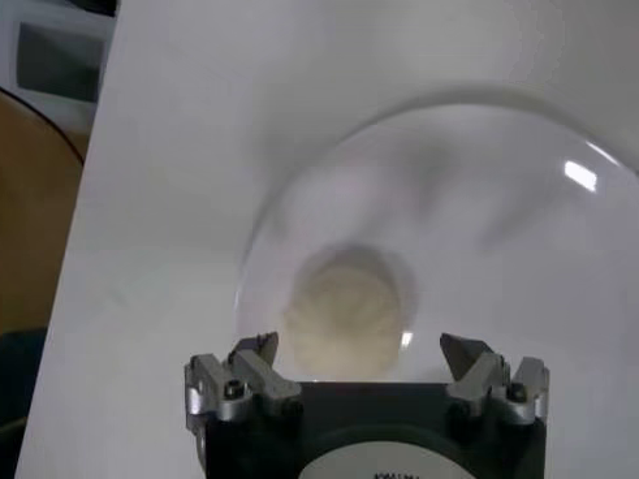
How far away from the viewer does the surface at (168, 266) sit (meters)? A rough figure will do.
I'd say 0.32 m.

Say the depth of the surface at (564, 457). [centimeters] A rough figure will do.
Roughly 30 cm from the viewpoint.

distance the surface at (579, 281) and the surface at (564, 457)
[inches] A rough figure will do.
The distance is about 5 in.

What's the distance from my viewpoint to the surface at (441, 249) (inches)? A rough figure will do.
The depth is 12 in.

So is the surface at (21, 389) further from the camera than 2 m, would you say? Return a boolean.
false

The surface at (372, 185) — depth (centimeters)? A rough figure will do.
29 cm or so.

